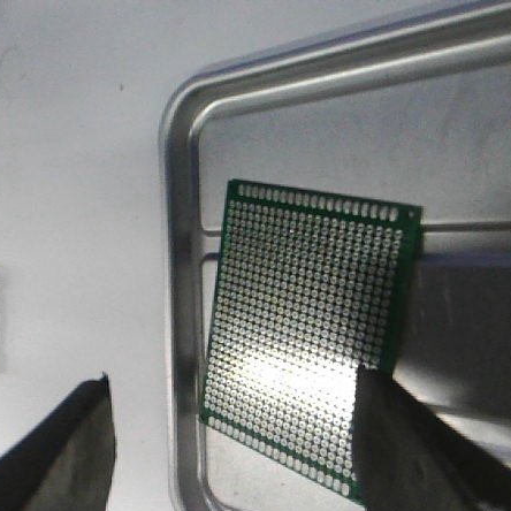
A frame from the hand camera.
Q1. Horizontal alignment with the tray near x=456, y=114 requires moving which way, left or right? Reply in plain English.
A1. With the gripper as reference, the tray sits to the right.

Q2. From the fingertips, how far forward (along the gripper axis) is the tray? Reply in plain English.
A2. The approach depth from the fingertips to the tray is about 3.8cm.

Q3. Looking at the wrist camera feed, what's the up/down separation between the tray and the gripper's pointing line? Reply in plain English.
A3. Seen from the wrist camera, the tray sits off the gripper axis vertically, at 5.7cm up.

